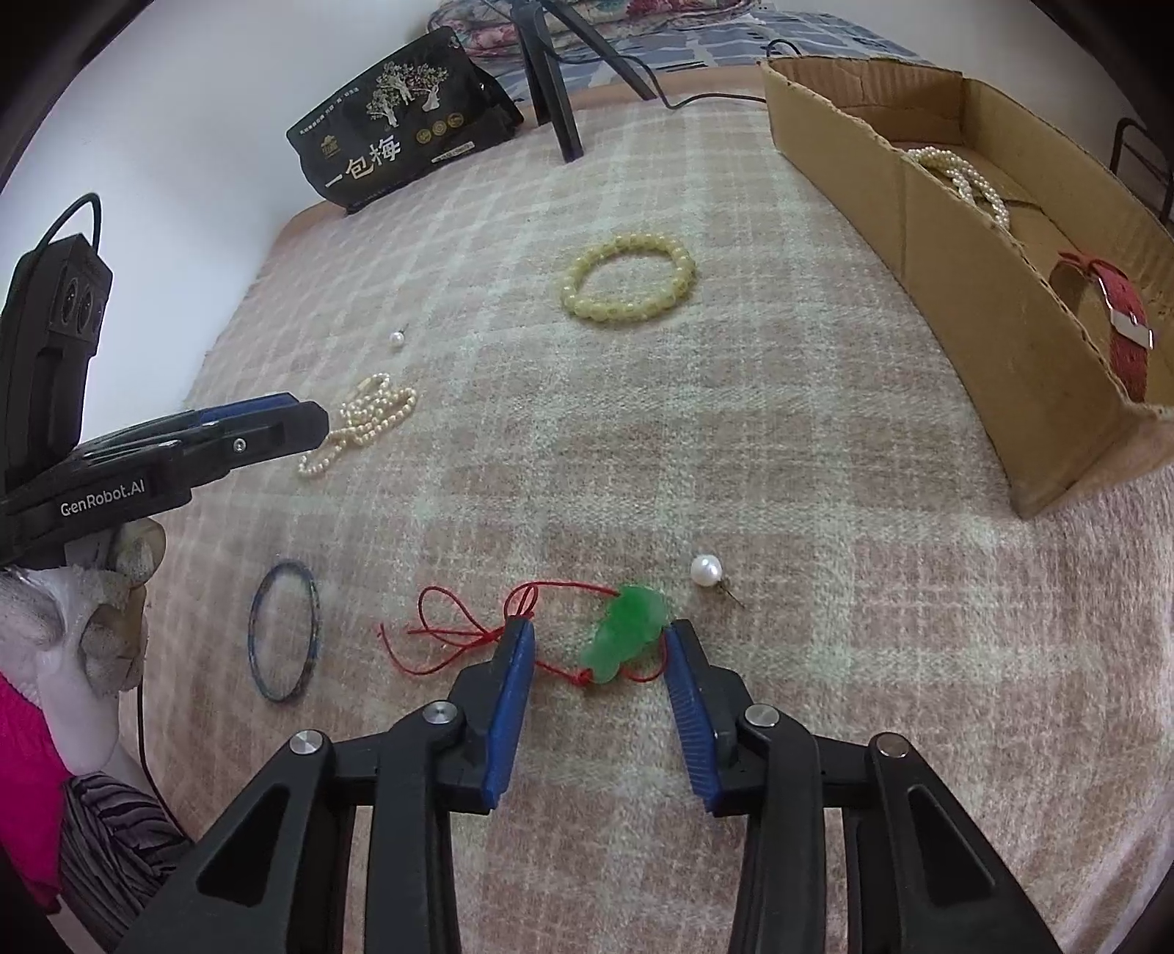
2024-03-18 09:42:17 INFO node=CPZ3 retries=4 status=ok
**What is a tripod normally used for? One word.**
Support

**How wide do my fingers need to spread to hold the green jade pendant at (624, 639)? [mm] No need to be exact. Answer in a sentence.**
To grasp the green jade pendant at (624, 639), the gripper must open about 16 millimetres.

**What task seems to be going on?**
Someone seems to be using hand-held grippers to pick up jewelry and put it into a cardboard box.

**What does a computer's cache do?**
It keeps recently or often used data close at hand so it can be accessed faster.

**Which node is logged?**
Node CPZ3

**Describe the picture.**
Two black grippers are held over a plaid cloth scattered with jewelry, with an open cardboard box on the right and a black package at the back.

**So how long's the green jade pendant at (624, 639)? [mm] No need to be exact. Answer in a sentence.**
In the real world, the longest dimension of the green jade pendant at (624, 639) is about 31 millimetres.

